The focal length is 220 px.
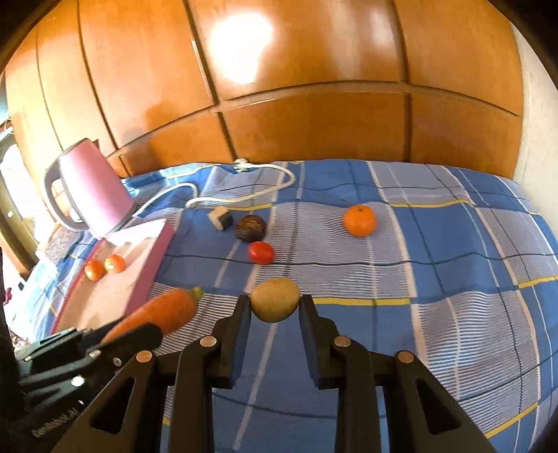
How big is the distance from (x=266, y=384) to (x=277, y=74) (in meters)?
0.469

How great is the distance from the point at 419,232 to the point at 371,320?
139mm

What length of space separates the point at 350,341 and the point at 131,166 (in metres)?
0.704

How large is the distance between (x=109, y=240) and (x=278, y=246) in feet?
1.148

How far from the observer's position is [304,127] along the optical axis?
1.269 feet

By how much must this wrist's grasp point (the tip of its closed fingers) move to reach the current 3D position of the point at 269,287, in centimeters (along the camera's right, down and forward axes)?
(-0.4, -1.3, -1.4)

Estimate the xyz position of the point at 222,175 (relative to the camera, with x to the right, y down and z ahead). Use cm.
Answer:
(-11.3, -14.8, 44.4)

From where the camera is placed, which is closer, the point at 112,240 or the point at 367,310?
the point at 367,310

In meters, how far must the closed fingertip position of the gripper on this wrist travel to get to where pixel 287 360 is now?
0.071

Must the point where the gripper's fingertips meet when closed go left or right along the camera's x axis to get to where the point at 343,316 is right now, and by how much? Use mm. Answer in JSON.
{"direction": "right", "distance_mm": 62}

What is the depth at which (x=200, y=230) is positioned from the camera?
12.72 inches

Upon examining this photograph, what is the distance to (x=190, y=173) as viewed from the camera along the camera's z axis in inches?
19.08

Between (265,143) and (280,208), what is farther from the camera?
(265,143)

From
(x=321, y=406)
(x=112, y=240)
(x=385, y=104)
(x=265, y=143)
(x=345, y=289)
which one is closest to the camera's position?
(x=321, y=406)

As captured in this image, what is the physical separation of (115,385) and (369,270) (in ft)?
0.742

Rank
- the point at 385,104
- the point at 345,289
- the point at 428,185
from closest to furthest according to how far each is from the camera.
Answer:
the point at 345,289, the point at 428,185, the point at 385,104

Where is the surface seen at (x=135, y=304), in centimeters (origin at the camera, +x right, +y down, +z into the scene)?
(-16.7, 7.3, 21.3)

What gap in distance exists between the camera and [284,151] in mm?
434

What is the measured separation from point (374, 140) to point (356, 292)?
1.107 ft

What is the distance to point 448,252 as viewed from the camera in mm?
193

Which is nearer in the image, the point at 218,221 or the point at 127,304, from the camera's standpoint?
the point at 127,304

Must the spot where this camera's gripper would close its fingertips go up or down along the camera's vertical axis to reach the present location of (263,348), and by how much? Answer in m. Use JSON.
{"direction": "down", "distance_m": 0.056}

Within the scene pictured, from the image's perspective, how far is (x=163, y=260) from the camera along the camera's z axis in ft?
0.957

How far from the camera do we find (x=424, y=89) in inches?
10.16

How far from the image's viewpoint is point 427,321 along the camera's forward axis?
149 mm

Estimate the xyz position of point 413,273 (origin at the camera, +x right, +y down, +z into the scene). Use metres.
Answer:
(0.147, 0.031, 0.191)

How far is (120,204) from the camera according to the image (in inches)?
15.89
